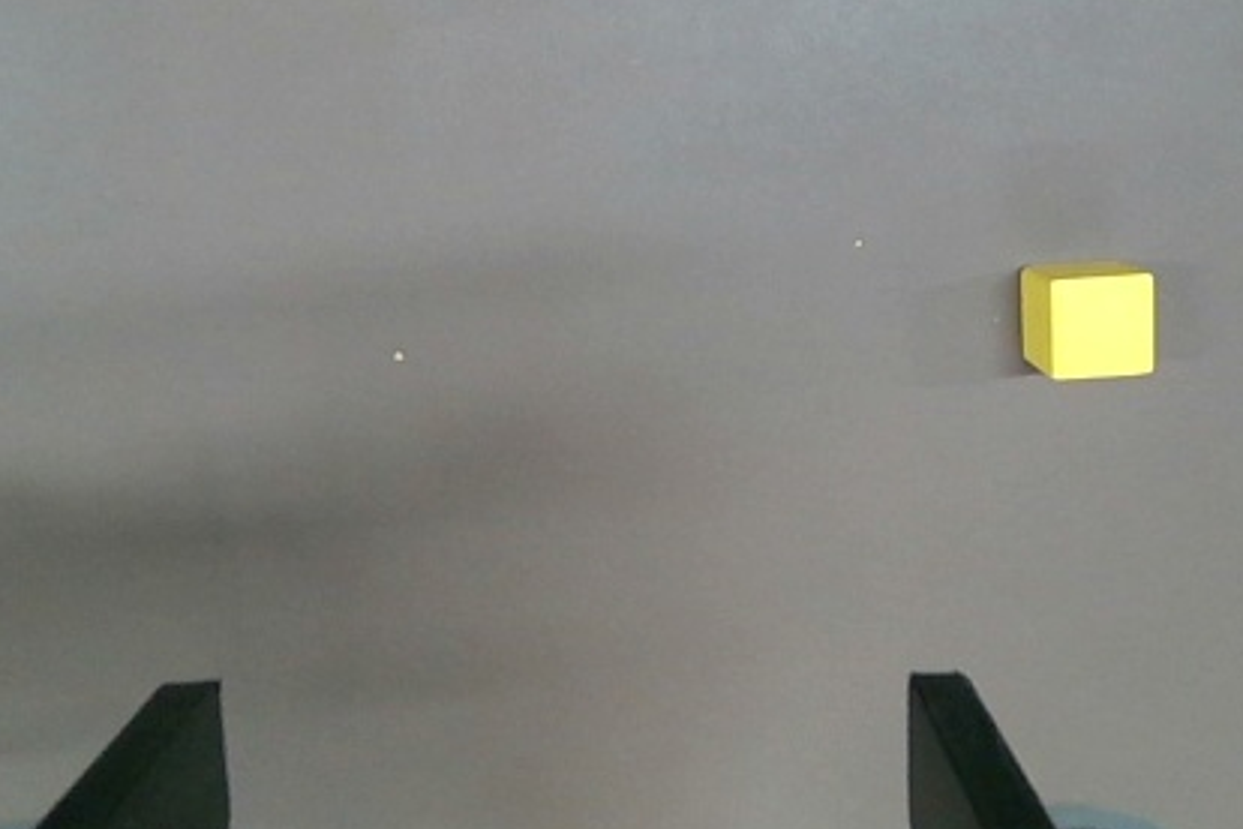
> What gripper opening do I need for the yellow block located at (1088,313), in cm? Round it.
About 6 centimeters, judging by the image.
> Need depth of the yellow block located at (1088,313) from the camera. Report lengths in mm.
The depth is 555 millimeters.
